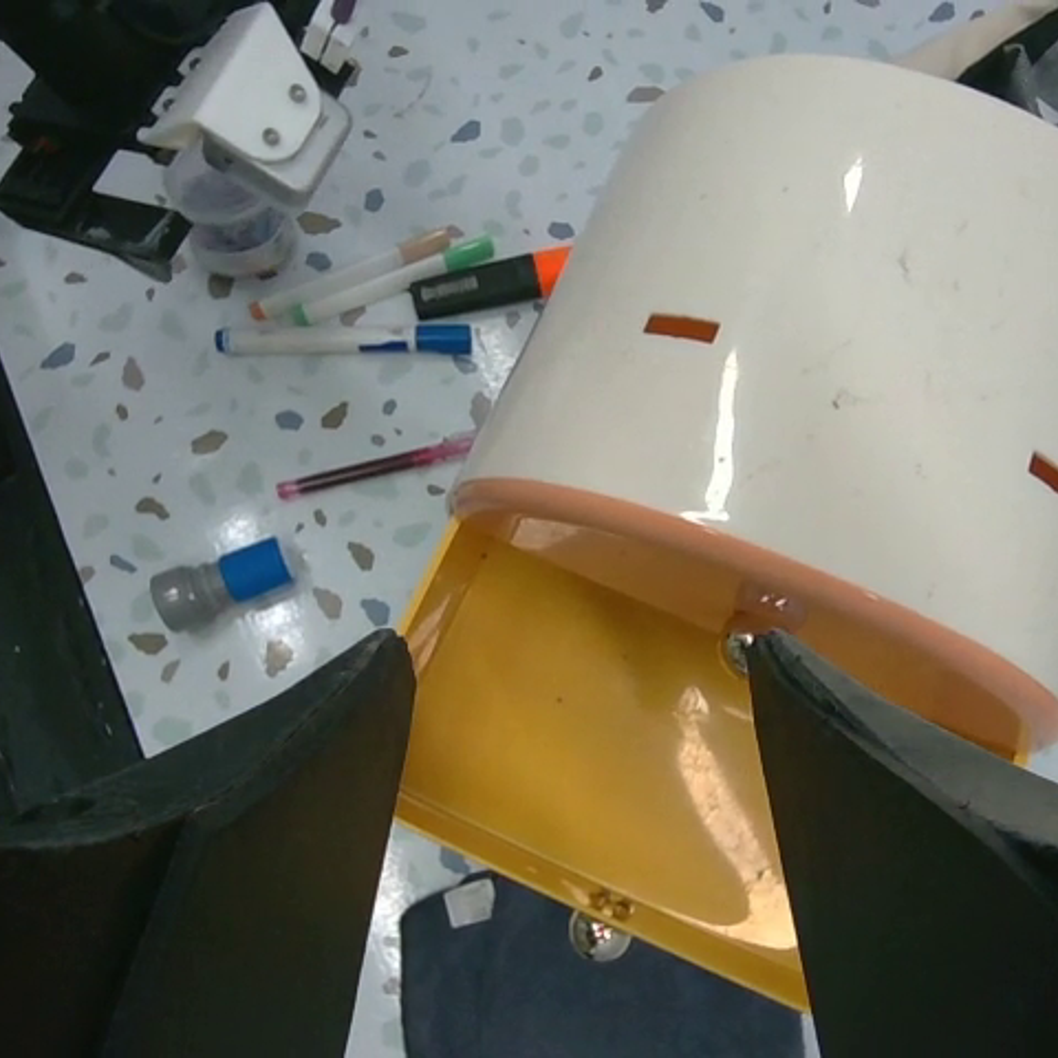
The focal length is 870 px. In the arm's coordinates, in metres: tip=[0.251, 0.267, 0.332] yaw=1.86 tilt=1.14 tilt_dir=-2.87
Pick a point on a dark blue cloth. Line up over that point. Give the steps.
Dark blue cloth: pixel (497, 986)
Going straight down, the gripper lands at: (557, 723)
Gap right in the image ≈ -0.026 m
Gap up in the image ≈ -0.120 m
Image right, in the arm's axes = (cos(yaw), sin(yaw)) = (cos(1.86), sin(1.86)) = (-0.285, 0.958)
Image up, in the arm's axes = (-sin(yaw), cos(yaw)) = (-0.958, -0.285)
Move = gap right · image right + gap up · image up = -0.026 · (-0.285, 0.958) + (-0.120) · (-0.958, -0.285) = (0.122, 0.009) m
Goal = tip + move = (0.251, 0.267) + (0.122, 0.009) = (0.373, 0.276) m
Length of the move = √(0.122² + 0.009²) = 0.122 m
Already lined up (within 0.02 m)? 0.122 ≥ 0.02, so no
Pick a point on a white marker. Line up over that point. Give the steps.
White marker: pixel (428, 243)
Going straight down, the gripper lands at: (557, 723)
Gap right in the image ≈ -0.078 m
Gap up in the image ≈ 0.280 m
Image right, in the arm's axes = (cos(yaw), sin(yaw)) = (cos(1.86), sin(1.86)) = (-0.285, 0.958)
Image up, in the arm's axes = (-sin(yaw), cos(yaw)) = (-0.958, -0.285)
Move = gap right · image right + gap up · image up = -0.078 · (-0.285, 0.958) + 0.280 · (-0.958, -0.285) = (-0.246, -0.155) m
Goal = tip + move = (0.251, 0.267) + (-0.246, -0.155) = (0.005, 0.112) m
Length of the move = √((-0.246)² + (-0.155)²) = 0.291 m
Already lined up (within 0.02 m)? 0.291 ≥ 0.02, so no
